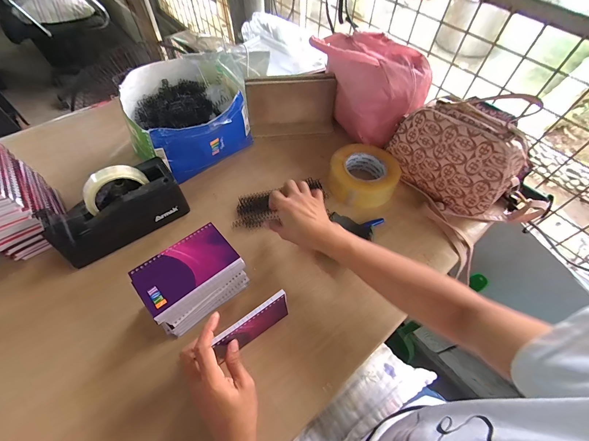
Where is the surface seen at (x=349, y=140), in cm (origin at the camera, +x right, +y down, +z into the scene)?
(13.2, -19.2, 67.2)

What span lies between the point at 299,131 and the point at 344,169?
204 millimetres

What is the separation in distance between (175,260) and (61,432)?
0.252m

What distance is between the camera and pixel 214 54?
754 millimetres

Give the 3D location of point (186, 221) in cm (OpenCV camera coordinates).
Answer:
(-20.0, 0.2, 52.0)

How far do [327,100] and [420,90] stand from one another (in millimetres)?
203

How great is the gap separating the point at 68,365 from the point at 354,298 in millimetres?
437

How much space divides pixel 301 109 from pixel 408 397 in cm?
62.8

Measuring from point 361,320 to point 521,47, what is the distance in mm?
585

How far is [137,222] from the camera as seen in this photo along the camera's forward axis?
0.476m

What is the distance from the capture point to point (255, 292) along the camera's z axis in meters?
0.451

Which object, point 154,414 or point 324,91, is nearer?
point 154,414

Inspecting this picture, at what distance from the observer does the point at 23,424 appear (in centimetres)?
36.4

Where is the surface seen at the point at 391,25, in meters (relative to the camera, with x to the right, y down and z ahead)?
(0.220, -0.446, 0.642)

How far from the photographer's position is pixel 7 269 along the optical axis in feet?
1.541

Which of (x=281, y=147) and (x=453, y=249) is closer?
(x=453, y=249)

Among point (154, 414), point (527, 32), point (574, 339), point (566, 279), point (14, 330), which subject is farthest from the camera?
point (566, 279)

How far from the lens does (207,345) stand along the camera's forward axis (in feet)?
1.043

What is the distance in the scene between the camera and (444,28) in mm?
561

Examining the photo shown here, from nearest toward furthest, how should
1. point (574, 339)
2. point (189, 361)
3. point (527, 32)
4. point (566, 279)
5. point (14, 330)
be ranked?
point (574, 339)
point (189, 361)
point (14, 330)
point (527, 32)
point (566, 279)

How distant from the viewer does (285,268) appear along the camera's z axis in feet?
1.548

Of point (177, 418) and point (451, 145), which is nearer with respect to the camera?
point (177, 418)

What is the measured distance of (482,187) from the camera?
0.487 m
